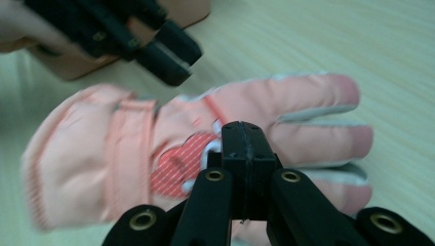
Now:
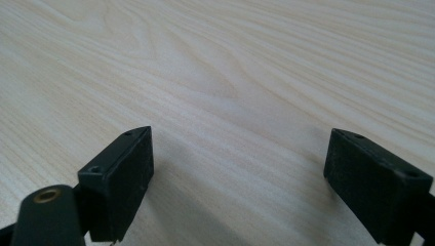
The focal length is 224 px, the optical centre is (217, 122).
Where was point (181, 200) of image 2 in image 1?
out of view
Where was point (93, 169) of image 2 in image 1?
on the gripper
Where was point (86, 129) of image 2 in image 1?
out of view
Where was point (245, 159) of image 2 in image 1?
out of view
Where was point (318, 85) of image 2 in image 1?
out of view
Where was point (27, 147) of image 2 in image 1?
out of view
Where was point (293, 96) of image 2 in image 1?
out of view
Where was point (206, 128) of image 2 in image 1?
out of view
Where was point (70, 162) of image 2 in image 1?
out of view
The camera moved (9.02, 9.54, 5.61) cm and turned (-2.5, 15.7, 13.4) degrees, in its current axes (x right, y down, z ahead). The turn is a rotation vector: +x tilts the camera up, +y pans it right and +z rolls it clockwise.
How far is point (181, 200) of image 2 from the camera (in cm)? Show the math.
Match in image 1: out of view, so can't triangulate
Estimated depth ≈ 9.7 cm
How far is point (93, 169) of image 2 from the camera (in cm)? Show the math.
Match in image 1: it moves with the camera, so can't triangulate
Estimated depth ≈ 5.8 cm
